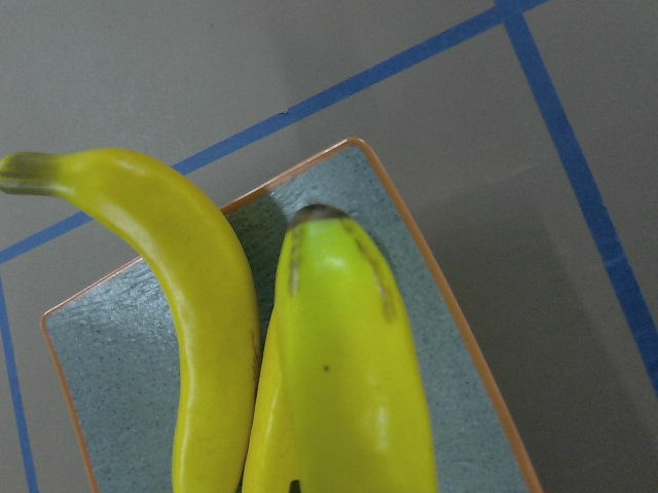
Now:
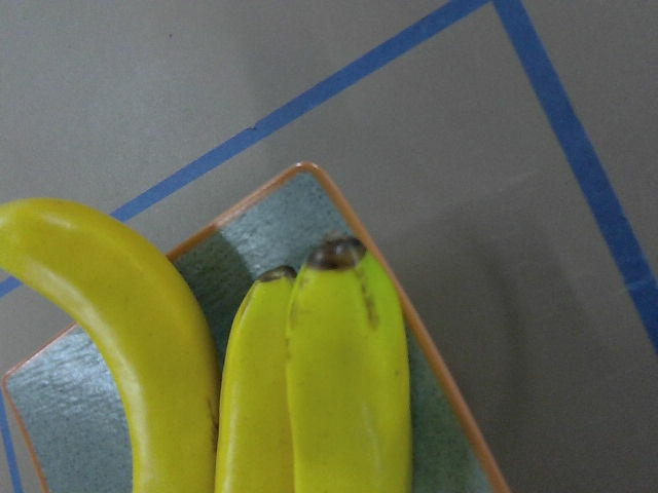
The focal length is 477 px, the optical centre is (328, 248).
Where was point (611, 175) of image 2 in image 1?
[595, 171]
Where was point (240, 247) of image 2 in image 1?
[285, 208]
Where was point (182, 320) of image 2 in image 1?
[233, 264]
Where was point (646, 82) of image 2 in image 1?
[627, 98]
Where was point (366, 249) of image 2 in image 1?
moved
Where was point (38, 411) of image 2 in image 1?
[73, 350]
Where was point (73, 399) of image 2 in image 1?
[108, 339]
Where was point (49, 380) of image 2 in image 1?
[88, 320]
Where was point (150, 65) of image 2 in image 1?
[191, 49]
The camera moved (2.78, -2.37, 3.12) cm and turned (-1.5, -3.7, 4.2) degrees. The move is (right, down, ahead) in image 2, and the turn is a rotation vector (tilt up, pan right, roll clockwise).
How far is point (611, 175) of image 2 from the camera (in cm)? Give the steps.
Same point in image 1: (595, 171)
Lens distortion: small
Without the rotation = (595, 171) rotated by (1.5, 3.7, -4.2) degrees = (631, 133)
Disparity in y = 133 - 175 = -42 px
Pixels from centre = 133 - 248 = -115 px
Depth = (focal length * move down - pixels from centre * move ahead) / disparity = (477 * (-2.37) - (-115) * 3.12) / (-42) = (-1130.49 - (-358.8)) / (-42) = -771.69 / (-42) = 18.4 cm
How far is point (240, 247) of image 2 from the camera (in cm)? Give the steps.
Same point in image 1: (285, 208)
Lens distortion: small
Without the rotation = (285, 208) rotated by (1.5, 3.7, -4.2) degrees = (313, 198)
Disparity in x = 313 - 240 = 73 px
Pixels from centre = 313 - 328 = -15 px
Depth = (focal length * move right - pixels from centre * move ahead) / disparity = (477 * 2.78 - (-15) * 3.12) / 73 = (1326.06 - (-46.8)) / 73 = 1372.86 / 73 = 18.8 cm
